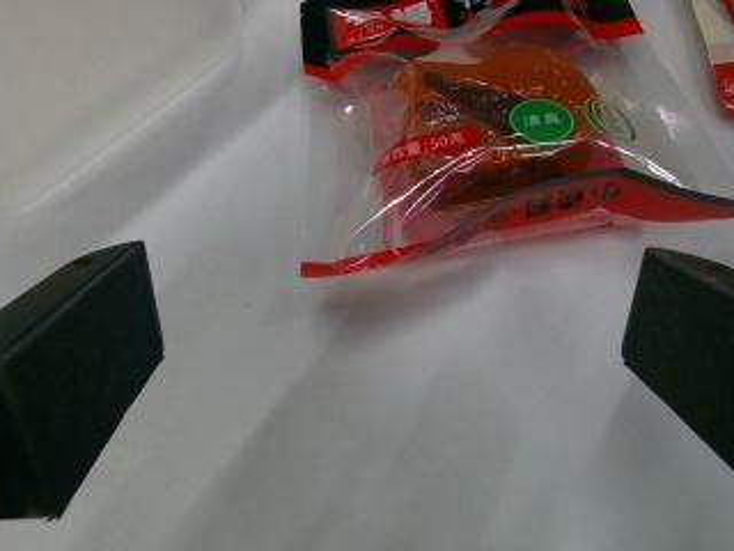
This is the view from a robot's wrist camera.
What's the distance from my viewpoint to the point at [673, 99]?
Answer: 16.2 centimetres
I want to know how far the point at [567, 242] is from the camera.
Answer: 14.7 centimetres
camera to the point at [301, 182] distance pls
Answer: 16.9 centimetres
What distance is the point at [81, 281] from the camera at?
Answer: 7.3 centimetres
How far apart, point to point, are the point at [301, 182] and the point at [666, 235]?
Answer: 11.3 centimetres
